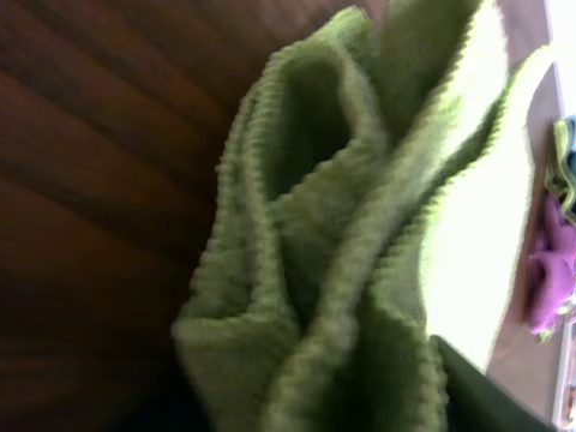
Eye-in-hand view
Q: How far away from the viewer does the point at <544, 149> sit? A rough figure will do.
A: The point at <544, 149> sits about 427mm away.
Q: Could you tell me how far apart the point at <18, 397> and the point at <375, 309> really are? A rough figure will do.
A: That's roughly 60mm.
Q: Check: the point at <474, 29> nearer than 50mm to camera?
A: Nope.
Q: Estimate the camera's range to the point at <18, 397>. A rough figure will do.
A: I'd estimate 67mm.
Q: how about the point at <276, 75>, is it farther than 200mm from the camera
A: Nope.
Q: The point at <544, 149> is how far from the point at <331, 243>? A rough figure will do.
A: approx 464mm
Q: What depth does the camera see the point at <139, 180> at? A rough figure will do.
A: Roughly 79mm from the viewpoint.
